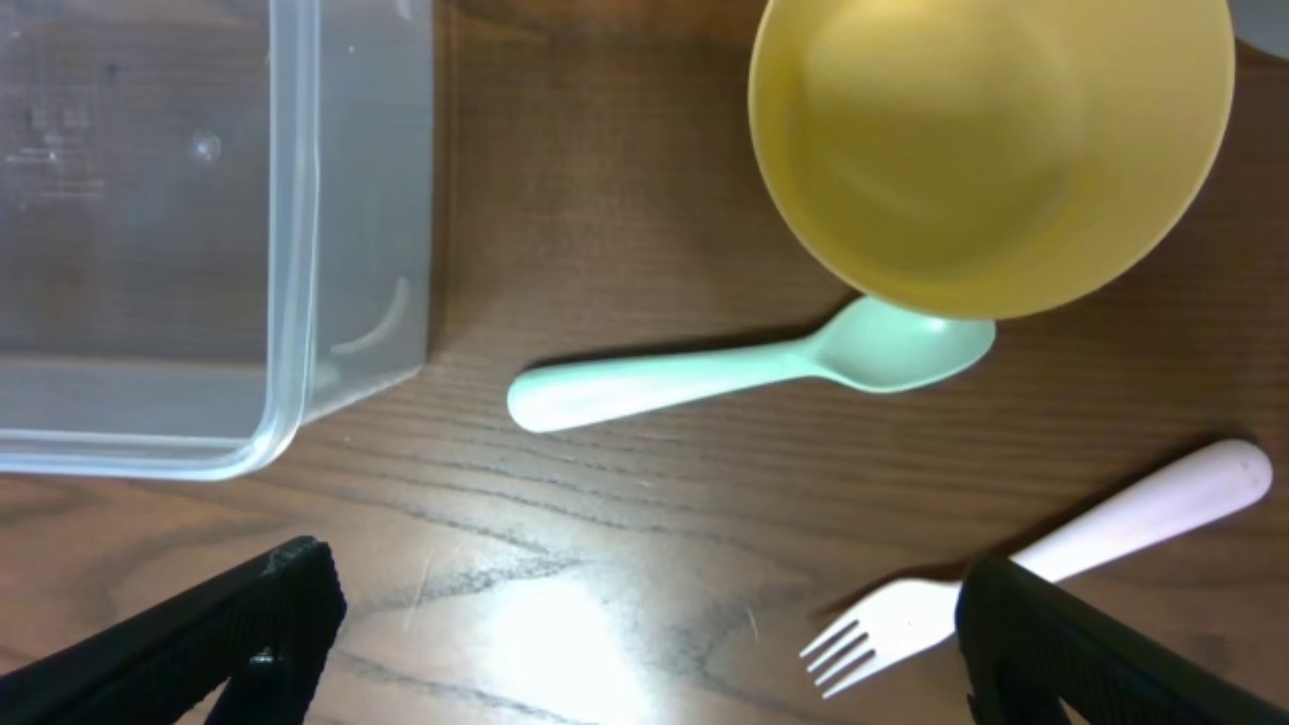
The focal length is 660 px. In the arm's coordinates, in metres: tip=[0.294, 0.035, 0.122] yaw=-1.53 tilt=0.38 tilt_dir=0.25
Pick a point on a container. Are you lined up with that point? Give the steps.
Container: at (216, 131)
Going straight down, the gripper lands at: (673, 438)
Offset right in the picture ≈ -0.166 m
Offset up in the picture ≈ 0.109 m
Picture right, in the arm's axes = (cos(yaw), sin(yaw)) = (cos(-1.53), sin(-1.53)) = (0.041, -0.999)
Picture up, in the arm's axes = (-sin(yaw), cos(yaw)) = (0.999, 0.041)
Move = offset right × picture right + offset up × picture up = -0.166 × (0.041, -0.999) + 0.109 × (0.999, 0.041) = (0.102, 0.170) m
Goal = tip + move = (0.294, 0.035) + (0.102, 0.170) = (0.396, 0.205) m
Length of the move = √(0.102² + 0.170²) = 0.198 m
Lined up (within 0.02 m)? 0.198 ≥ 0.02, so no
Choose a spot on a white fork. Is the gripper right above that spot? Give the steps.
White fork: at (897, 623)
Going straight down, the gripper lands at: (673, 438)
Offset right in the picture ≈ 0.077 m
Offset up in the picture ≈ -0.062 m
Picture right, in the arm's axes = (cos(yaw), sin(yaw)) = (cos(-1.53), sin(-1.53)) = (0.041, -0.999)
Picture up, in the arm's axes = (-sin(yaw), cos(yaw)) = (0.999, 0.041)
Move = offset right × picture right + offset up × picture up = 0.077 × (0.041, -0.999) + (-0.062) × (0.999, 0.041) = (-0.059, -0.079) m
Goal = tip + move = (0.294, 0.035) + (-0.059, -0.079) = (0.235, -0.044) m
Length of the move = √((-0.059)² + (-0.079)²) = 0.099 m
Lined up (within 0.02 m)? 0.099 ≥ 0.02, so no
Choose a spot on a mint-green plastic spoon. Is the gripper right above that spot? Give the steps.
Mint-green plastic spoon: at (883, 351)
Going straight down, the gripper lands at: (673, 438)
Offset right in the picture ≈ 0.068 m
Offset up in the picture ≈ 0.031 m
Picture right, in the arm's axes = (cos(yaw), sin(yaw)) = (cos(-1.53), sin(-1.53)) = (0.041, -0.999)
Picture up, in the arm's axes = (-sin(yaw), cos(yaw)) = (0.999, 0.041)
Move = offset right × picture right + offset up × picture up = 0.068 × (0.041, -0.999) + 0.031 × (0.999, 0.041) = (0.034, -0.067) m
Goal = tip + move = (0.294, 0.035) + (0.034, -0.067) = (0.328, -0.032) m
Length of the move = √(0.034² + (-0.067)²) = 0.075 m
Lined up (within 0.02 m)? 0.075 ≥ 0.02, so no
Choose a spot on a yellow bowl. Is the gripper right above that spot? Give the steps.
Yellow bowl: at (987, 131)
Going straight down, the gripper lands at: (673, 438)
Offset right in the picture ≈ 0.100 m
Offset up in the picture ≈ 0.102 m
Picture right, in the arm's axes = (cos(yaw), sin(yaw)) = (cos(-1.53), sin(-1.53)) = (0.041, -0.999)
Picture up, in the arm's axes = (-sin(yaw), cos(yaw)) = (0.999, 0.041)
Move = offset right × picture right + offset up × picture up = 0.100 × (0.041, -0.999) + 0.102 × (0.999, 0.041) = (0.106, -0.096) m
Goal = tip + move = (0.294, 0.035) + (0.106, -0.096) = (0.400, -0.061) m
Length of the move = √(0.106² + (-0.096)²) = 0.143 m
Lined up (within 0.02 m)? 0.143 ≥ 0.02, so no
